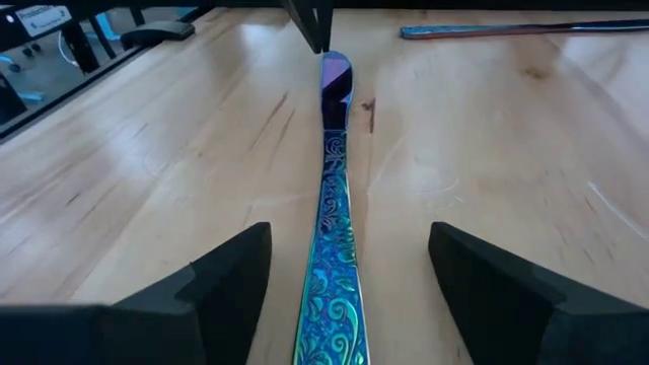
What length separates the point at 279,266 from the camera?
9.6cm

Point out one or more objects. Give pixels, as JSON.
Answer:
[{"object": "ornate handle", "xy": [330, 274]}]

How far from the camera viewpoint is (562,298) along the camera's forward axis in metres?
0.061

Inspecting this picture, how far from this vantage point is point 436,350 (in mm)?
89

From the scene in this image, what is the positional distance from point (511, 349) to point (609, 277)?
5.6 centimetres

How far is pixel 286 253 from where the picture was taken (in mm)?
98

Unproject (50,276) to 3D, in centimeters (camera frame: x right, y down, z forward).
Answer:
(-9.6, 3.4, 11.5)

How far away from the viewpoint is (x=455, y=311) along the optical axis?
92mm

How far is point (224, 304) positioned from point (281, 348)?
0.026 m

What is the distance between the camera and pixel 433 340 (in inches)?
3.56

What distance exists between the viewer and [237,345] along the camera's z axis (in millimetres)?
77

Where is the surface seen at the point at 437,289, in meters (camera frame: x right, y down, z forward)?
(0.035, 0.033, 0.101)

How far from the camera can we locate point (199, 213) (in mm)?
117

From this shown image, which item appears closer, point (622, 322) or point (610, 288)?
point (622, 322)

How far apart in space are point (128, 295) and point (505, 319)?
4.25 inches

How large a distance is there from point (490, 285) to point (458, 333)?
2.4 cm

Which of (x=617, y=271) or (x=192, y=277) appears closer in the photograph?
(x=192, y=277)

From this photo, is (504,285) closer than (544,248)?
Yes
